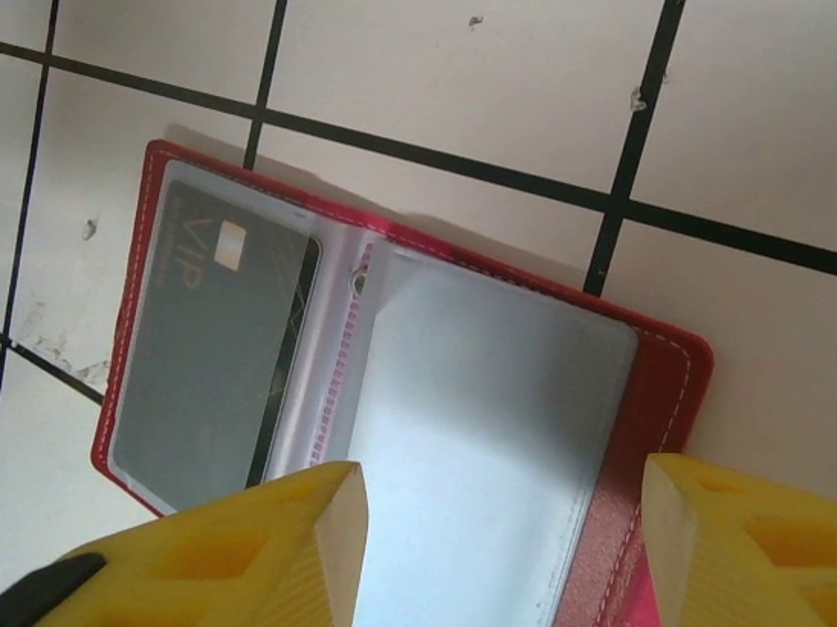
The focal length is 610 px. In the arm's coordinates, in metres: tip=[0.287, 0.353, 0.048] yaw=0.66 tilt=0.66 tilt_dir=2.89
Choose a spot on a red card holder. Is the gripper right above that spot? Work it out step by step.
Red card holder: pixel (608, 581)
Going straight down, the gripper lands at: (566, 444)
Offset right in the picture ≈ 0.008 m
Offset up in the picture ≈ -0.028 m
Picture right, in the arm's axes = (cos(yaw), sin(yaw)) = (cos(0.66), sin(0.66)) = (0.790, 0.613)
Picture up, in the arm's axes = (-sin(yaw), cos(yaw)) = (-0.613, 0.790)
Move = offset right * picture right + offset up * picture up = 0.008 * (0.790, 0.613) + (-0.028) * (-0.613, 0.790) = (0.023, -0.017) m
Goal = tip + move = (0.287, 0.353) + (0.023, -0.017) = (0.310, 0.336) m
Distance to move = sqrt(0.023^2 + (-0.017)^2) = 0.029 m
Lined up (within 0.02 m)? 0.029 >= 0.02, so no
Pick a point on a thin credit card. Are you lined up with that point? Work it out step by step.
Thin credit card: pixel (232, 272)
Going straight down, the gripper lands at: (566, 444)
Offset right in the picture ≈ -0.083 m
Offset up in the picture ≈ 0.037 m
Picture right, in the arm's axes = (cos(yaw), sin(yaw)) = (cos(0.66), sin(0.66)) = (0.790, 0.613)
Picture up, in the arm's axes = (-sin(yaw), cos(yaw)) = (-0.613, 0.790)
Move = offset right * picture right + offset up * picture up = -0.083 * (0.790, 0.613) + 0.037 * (-0.613, 0.790) = (-0.088, -0.022) m
Goal = tip + move = (0.287, 0.353) + (-0.088, -0.022) = (0.199, 0.331) m
Distance to move = sqrt((-0.088)^2 + (-0.022)^2) = 0.091 m
Lined up (within 0.02 m)? 0.091 >= 0.02, so no
